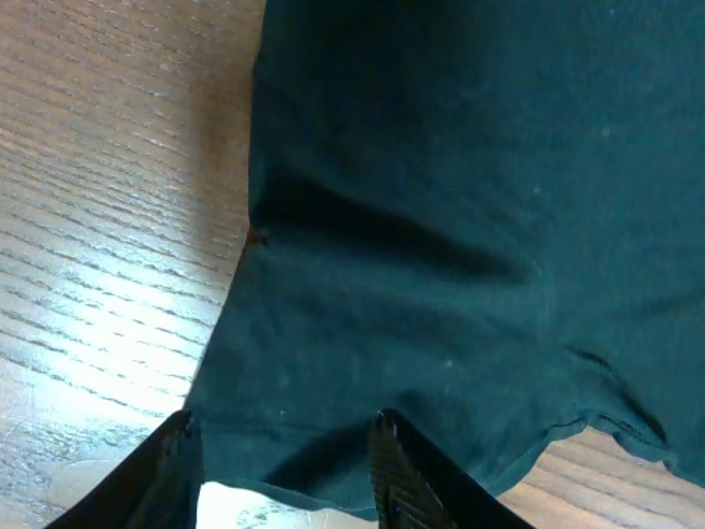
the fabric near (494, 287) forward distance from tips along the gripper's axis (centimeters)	8.5
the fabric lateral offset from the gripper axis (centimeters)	7.8 to the right
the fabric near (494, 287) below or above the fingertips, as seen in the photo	above
